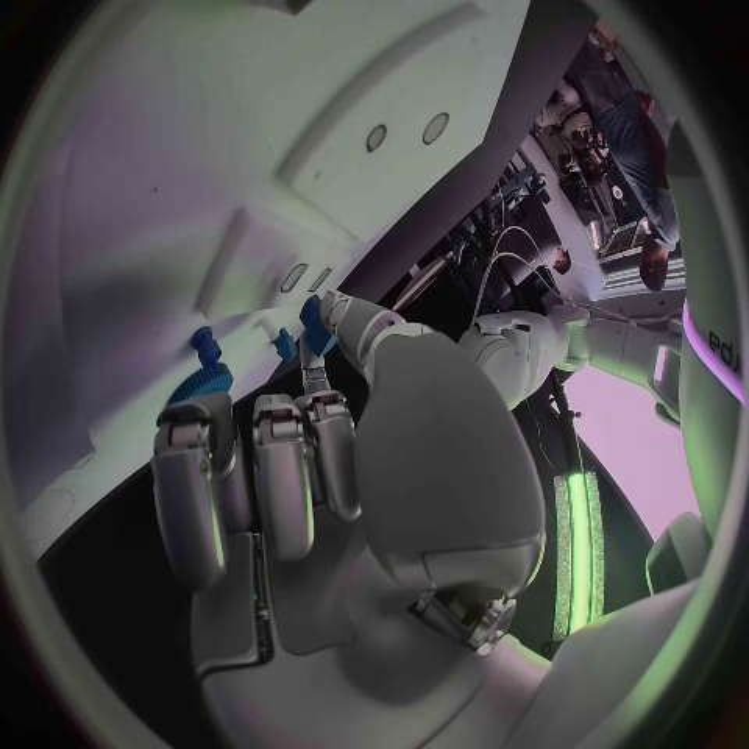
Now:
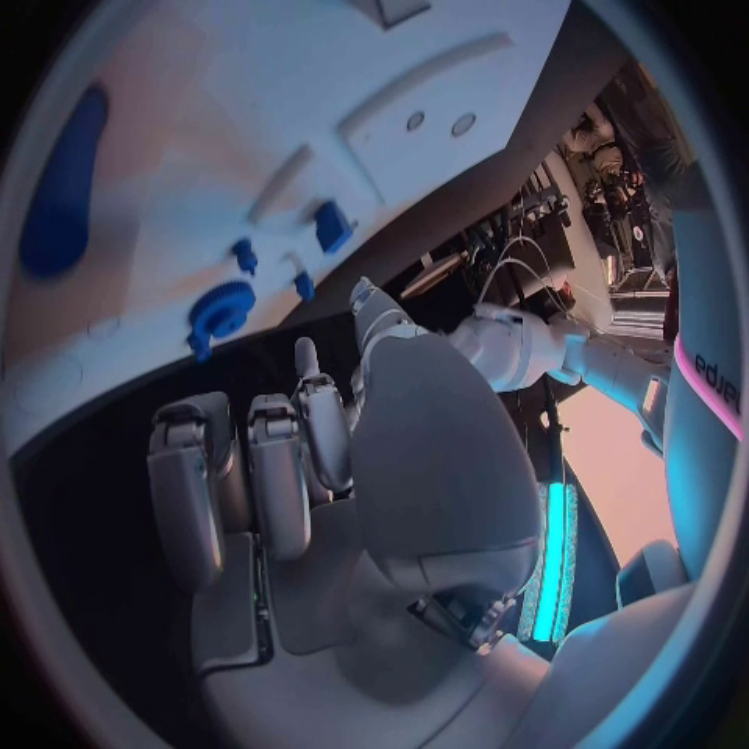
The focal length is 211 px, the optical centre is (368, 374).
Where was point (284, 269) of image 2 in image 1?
[257, 336]
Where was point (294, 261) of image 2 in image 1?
[265, 327]
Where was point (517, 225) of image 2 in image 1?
[498, 214]
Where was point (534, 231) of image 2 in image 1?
[516, 216]
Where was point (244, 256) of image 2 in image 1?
[205, 348]
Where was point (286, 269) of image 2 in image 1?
[258, 336]
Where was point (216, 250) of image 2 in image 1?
[170, 353]
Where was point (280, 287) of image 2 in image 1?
[259, 352]
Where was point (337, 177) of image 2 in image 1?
[292, 230]
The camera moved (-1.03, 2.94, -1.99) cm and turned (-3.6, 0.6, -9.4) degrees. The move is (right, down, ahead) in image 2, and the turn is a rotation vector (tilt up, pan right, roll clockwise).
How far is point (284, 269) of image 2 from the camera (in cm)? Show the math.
In image 1: (257, 336)
Lens distortion: too large to triangulate
Depth by eye ≈ 19.3 cm
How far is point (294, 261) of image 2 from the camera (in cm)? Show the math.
In image 1: (265, 327)
Lens distortion: too large to triangulate
Depth by eye ≈ 19.0 cm
